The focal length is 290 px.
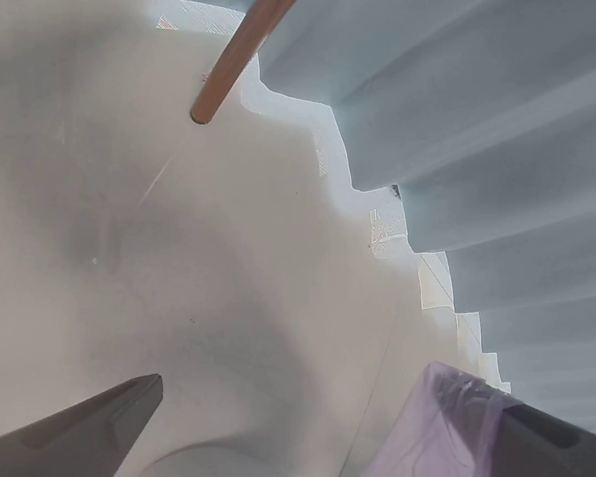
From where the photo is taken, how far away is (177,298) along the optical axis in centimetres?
26.3

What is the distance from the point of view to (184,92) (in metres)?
0.32

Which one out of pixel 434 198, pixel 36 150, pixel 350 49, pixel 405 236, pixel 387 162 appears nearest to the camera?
pixel 36 150

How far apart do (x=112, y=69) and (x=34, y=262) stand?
0.23m

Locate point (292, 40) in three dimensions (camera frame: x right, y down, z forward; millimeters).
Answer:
(-6, -239, 309)

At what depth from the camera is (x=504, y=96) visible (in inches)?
10.40

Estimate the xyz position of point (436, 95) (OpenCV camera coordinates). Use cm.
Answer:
(17.8, -18.2, 32.5)

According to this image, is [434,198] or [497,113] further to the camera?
[434,198]

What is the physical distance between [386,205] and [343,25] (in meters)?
0.33

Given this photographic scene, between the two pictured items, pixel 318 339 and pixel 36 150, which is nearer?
pixel 36 150

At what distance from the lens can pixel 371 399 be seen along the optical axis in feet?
1.28

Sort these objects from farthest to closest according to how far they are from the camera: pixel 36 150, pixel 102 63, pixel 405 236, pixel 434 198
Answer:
pixel 405 236
pixel 434 198
pixel 102 63
pixel 36 150

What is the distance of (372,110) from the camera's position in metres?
0.40

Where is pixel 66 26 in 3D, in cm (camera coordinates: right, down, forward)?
(-26.8, -24.7, 22.8)

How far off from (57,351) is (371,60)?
0.49m

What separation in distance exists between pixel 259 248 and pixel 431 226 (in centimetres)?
30.0

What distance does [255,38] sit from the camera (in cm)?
22.2

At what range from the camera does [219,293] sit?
0.29 meters

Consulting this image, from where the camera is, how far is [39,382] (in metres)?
0.17

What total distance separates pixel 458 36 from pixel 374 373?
48.2 cm

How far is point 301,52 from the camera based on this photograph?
324 mm

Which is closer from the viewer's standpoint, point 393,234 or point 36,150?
point 36,150

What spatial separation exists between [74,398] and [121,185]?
198 millimetres
